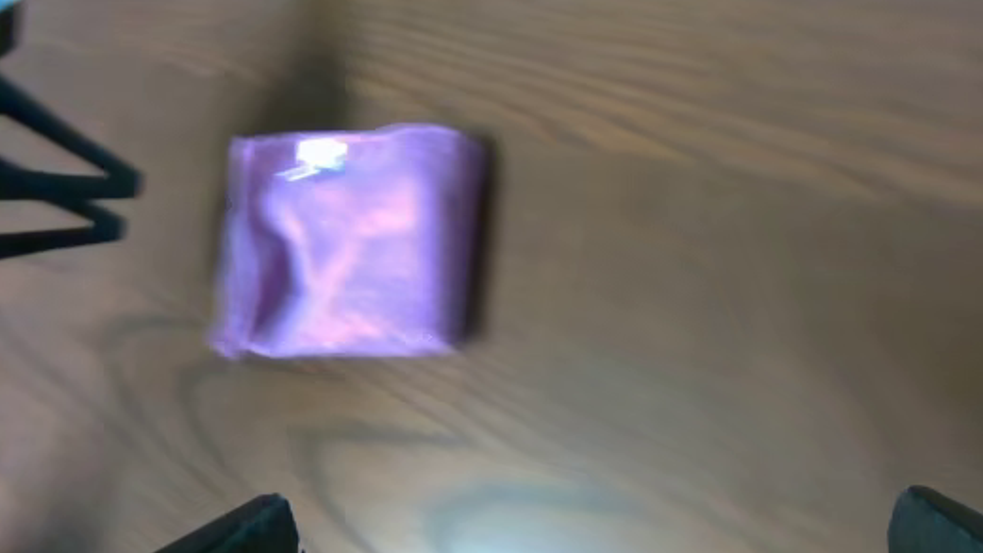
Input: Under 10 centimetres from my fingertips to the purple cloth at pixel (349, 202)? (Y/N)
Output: N
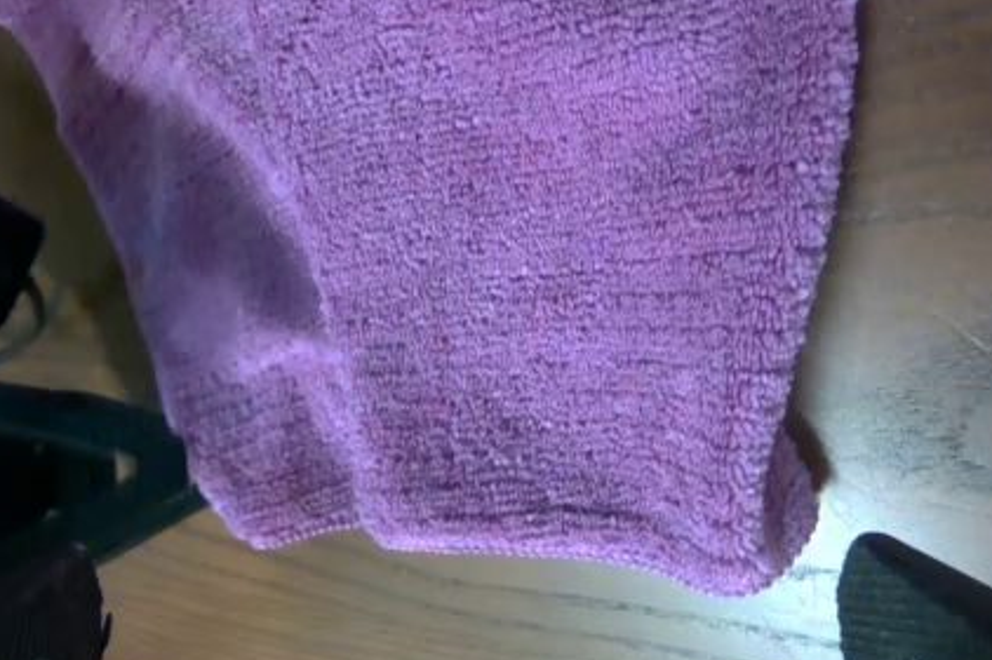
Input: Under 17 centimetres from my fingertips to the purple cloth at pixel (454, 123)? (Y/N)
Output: Y
